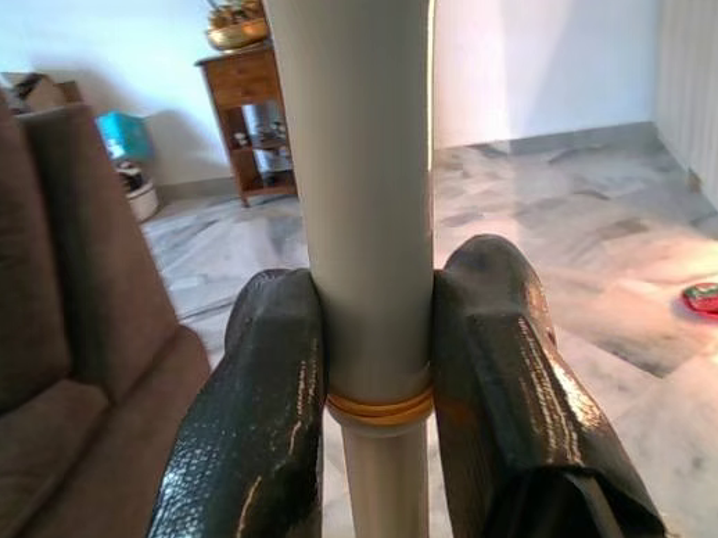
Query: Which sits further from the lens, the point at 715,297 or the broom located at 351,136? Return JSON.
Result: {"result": "point at 715,297"}
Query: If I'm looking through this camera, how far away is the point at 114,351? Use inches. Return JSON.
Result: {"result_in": 29.7}
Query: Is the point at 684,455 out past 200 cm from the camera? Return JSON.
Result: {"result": false}
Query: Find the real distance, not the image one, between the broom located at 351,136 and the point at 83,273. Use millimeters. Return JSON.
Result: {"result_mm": 743}
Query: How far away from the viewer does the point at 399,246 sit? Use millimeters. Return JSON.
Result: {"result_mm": 83}
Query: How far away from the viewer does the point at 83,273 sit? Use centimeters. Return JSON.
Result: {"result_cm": 72.3}
